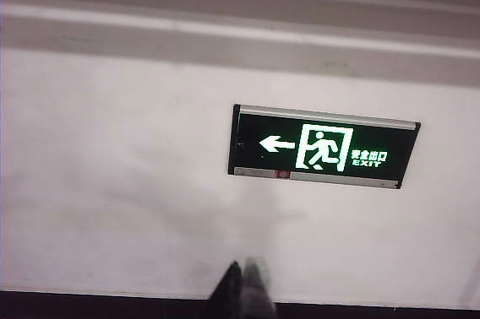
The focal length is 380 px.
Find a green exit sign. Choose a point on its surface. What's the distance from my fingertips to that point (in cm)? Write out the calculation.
Where the fingertips would meet: pixel (238, 273), depth ≈ 9.6 cm
Green exit sign: pixel (275, 142), depth ≈ 79.2 cm
Ahead = object depth - fingertip depth = 79.2 - 9.6 = 69.6 cm
Right of the fingertips ≈ 1.2 cm
Down from the fingertips ≈ 0.1 cm
Total distance = sqrt(ahead^2 + right^2 + down^2) = sqrt(69.6^2 + 1.2^2 + 0.1^2) = 69.6 cm
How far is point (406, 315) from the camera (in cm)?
110.2
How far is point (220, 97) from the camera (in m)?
0.747
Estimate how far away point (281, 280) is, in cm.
100.8
